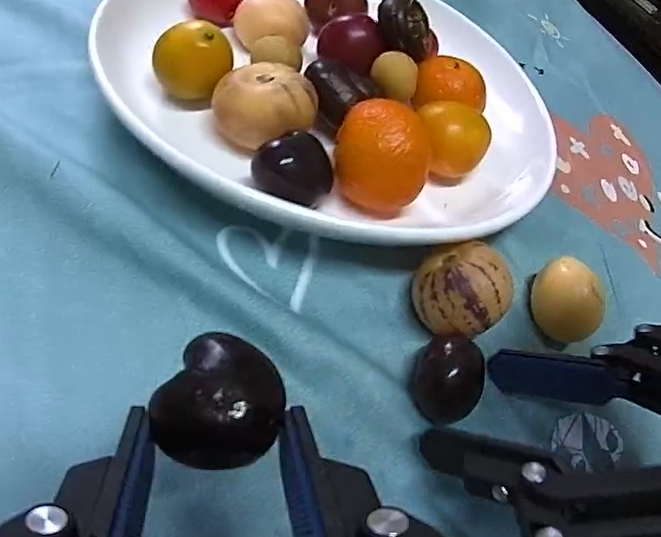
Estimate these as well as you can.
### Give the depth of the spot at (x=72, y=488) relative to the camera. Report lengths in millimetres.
81 mm

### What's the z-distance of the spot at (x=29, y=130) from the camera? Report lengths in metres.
0.208 m

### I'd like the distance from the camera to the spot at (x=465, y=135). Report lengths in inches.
9.5 in

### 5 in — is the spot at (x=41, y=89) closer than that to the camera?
no

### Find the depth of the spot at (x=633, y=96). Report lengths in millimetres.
422 mm

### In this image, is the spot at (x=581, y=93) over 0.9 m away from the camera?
no

